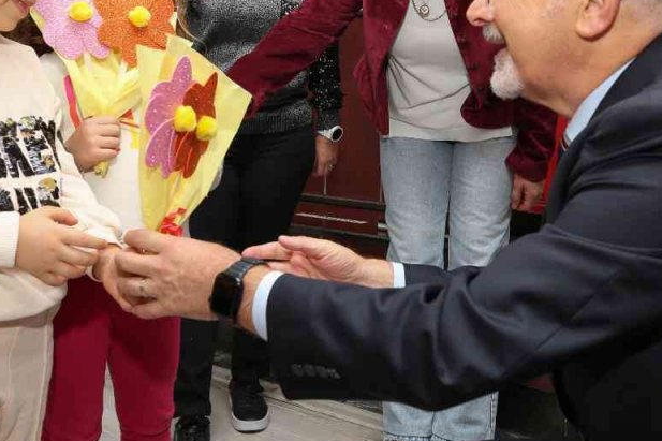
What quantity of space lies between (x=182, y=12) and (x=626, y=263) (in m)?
1.58

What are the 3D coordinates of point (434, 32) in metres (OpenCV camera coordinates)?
(0.25, -0.45, 2.07)

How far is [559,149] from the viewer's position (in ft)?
6.85

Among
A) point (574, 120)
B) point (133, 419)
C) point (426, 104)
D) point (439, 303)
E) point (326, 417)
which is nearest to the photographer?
point (439, 303)

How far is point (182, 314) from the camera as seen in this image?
117 centimetres

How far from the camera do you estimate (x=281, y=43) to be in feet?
7.05

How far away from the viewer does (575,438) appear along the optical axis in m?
1.52

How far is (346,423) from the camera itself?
2615 mm

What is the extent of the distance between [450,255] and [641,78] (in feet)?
3.88

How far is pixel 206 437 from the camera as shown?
7.52 feet

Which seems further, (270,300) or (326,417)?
(326,417)

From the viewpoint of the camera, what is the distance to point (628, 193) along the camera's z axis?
3.09 feet

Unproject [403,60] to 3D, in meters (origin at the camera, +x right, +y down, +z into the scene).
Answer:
(0.18, -0.40, 2.14)

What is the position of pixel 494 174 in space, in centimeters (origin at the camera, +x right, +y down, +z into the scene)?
(40, -12, 214)

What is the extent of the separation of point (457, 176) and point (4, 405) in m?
1.24

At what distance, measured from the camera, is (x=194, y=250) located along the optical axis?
116 cm

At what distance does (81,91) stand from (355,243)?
199 cm

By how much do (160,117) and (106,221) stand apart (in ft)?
0.62

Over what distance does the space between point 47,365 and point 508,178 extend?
1.22 m

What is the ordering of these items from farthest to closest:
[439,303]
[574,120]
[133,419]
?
[133,419], [574,120], [439,303]

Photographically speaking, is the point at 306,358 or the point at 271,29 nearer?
the point at 306,358

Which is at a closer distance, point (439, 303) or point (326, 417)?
point (439, 303)

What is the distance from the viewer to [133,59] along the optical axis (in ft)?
4.46
